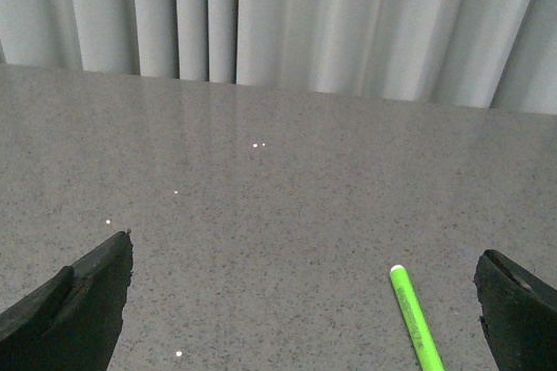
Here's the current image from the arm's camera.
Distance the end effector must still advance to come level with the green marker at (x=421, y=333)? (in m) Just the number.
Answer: 0.133
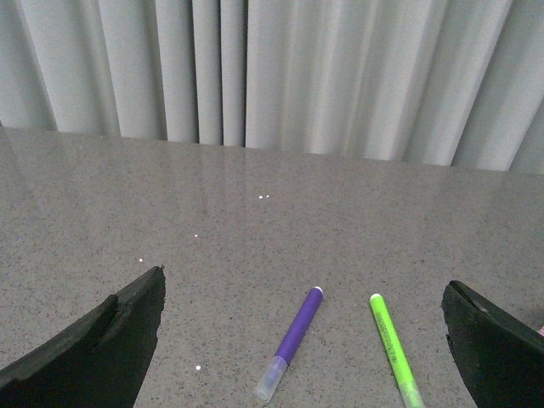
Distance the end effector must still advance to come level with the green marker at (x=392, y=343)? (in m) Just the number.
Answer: 0.137
